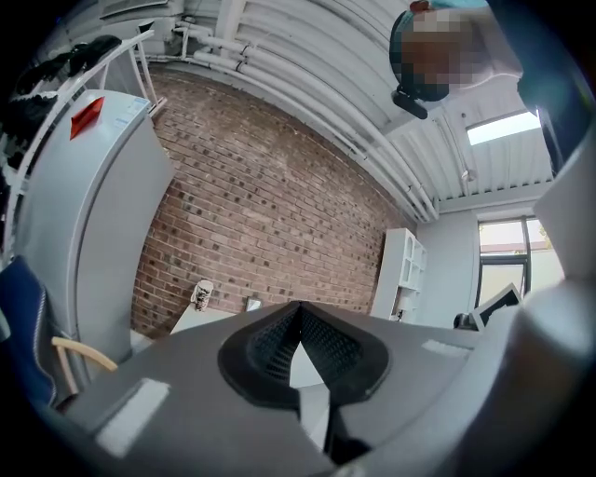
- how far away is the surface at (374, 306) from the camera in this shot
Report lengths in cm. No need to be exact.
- 135cm
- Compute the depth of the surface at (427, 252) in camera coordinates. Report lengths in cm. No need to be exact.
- 184cm
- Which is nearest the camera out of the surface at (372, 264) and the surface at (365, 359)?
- the surface at (365, 359)
